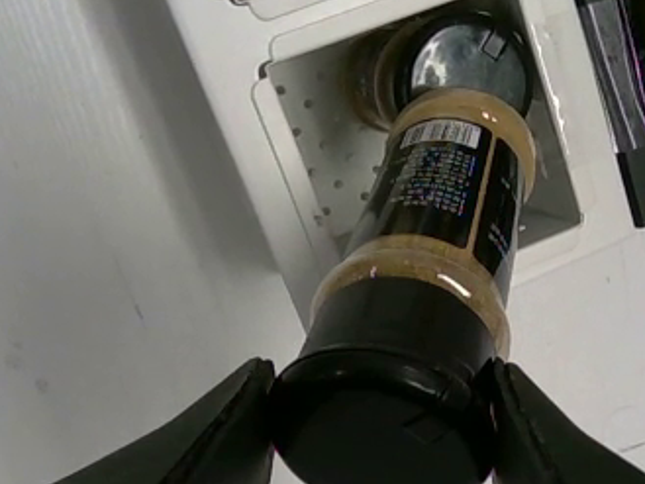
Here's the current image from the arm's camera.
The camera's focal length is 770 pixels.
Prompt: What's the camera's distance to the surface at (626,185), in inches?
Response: 9.0

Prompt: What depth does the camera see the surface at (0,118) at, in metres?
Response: 0.327

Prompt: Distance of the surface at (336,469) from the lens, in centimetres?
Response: 14.0

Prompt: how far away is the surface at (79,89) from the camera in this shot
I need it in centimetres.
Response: 32.8

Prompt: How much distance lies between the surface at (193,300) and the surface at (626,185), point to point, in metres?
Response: 0.197

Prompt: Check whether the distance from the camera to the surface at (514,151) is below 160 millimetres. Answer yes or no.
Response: no

